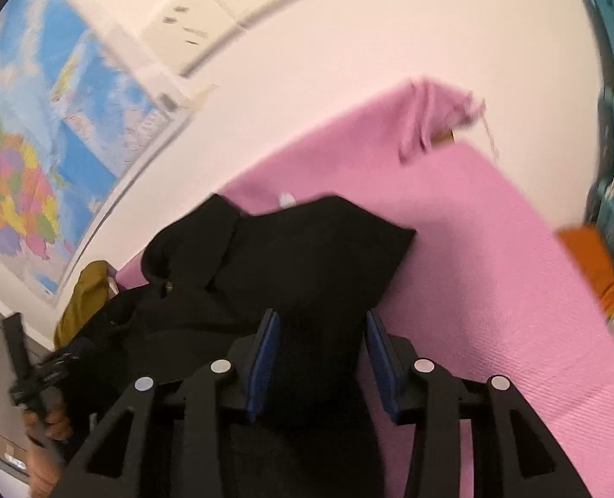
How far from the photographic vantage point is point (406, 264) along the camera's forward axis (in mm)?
156

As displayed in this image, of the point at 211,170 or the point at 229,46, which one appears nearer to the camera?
the point at 229,46

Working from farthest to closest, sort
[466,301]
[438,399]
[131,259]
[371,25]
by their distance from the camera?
[131,259] → [371,25] → [466,301] → [438,399]

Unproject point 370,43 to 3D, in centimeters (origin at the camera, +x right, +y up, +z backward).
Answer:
(6.2, 21.3, -20.5)

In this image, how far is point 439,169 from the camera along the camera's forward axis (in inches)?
7.11

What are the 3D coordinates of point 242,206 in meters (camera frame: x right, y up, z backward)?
(-0.084, 0.055, -0.334)

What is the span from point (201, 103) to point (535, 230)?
328 millimetres

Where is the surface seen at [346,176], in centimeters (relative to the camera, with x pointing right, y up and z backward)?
(4.6, 8.4, -29.8)

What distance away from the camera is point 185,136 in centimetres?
27.8

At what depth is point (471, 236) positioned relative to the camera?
13.7cm

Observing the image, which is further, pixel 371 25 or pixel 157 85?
pixel 157 85

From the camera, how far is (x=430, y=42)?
0.195 metres

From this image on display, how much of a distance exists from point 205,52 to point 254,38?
53mm

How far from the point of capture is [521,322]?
9.3 centimetres

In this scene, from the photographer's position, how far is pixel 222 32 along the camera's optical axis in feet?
0.625

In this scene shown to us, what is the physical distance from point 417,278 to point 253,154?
0.793 ft

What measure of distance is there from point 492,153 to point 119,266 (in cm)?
68.6

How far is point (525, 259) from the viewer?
0.107 m

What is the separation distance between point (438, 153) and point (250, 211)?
0.779ft

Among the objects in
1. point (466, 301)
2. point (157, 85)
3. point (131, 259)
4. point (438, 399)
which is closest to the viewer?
point (438, 399)

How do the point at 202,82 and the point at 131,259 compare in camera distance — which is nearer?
the point at 202,82

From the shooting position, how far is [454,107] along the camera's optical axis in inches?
9.32

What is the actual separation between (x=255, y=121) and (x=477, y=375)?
0.304 metres
